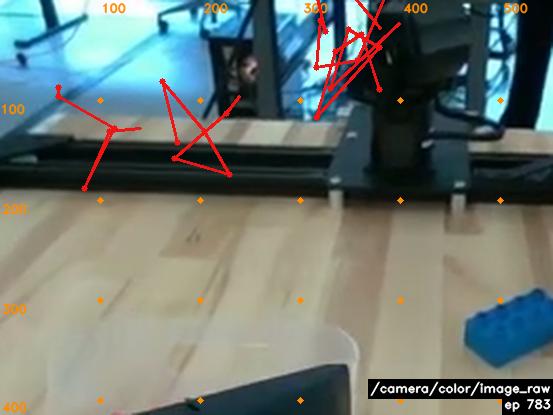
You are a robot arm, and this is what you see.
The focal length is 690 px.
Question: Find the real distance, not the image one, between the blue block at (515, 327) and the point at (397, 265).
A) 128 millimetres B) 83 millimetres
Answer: A

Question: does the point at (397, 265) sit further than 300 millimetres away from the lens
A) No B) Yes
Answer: B

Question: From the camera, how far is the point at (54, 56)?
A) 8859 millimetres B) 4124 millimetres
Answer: B

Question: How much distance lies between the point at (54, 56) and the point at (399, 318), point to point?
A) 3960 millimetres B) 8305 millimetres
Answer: A

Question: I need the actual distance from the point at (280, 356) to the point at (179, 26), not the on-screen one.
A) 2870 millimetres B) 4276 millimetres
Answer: B

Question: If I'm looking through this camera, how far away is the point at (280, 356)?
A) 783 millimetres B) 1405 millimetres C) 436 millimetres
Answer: C

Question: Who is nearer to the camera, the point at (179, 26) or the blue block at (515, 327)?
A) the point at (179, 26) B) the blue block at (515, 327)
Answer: B

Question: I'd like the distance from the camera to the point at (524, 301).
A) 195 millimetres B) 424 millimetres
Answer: B

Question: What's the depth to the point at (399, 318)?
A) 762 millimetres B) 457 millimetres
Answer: B

